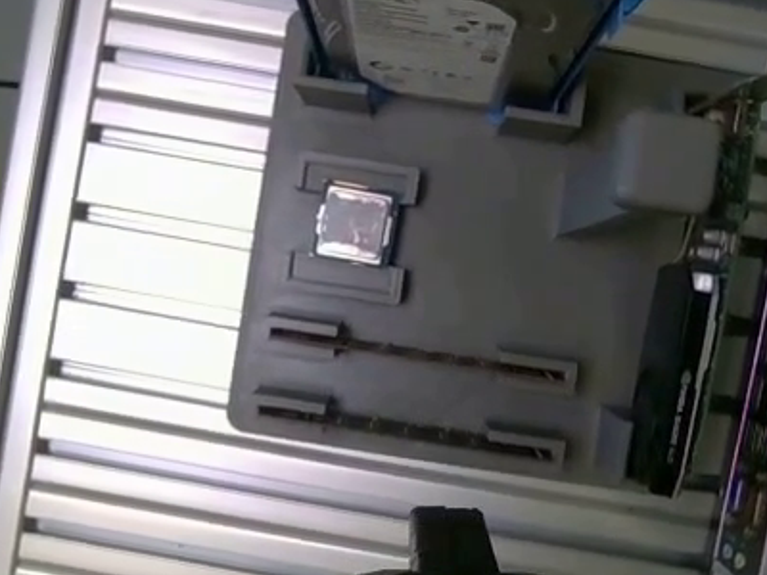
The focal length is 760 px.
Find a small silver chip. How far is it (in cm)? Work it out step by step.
Location: (357, 217)
Endpoints: (316, 217), (392, 230)
Size in pixels = sqrt((392 - 316)^2 + (230 - 217)^2) = 77 px
Actual size: about 3.5 cm
Depth = focal length * actual size / size in pixels = 760 * 3.5 / 77 = 34.5 cm
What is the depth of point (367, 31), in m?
0.283
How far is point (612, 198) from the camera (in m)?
0.233
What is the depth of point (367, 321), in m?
0.363
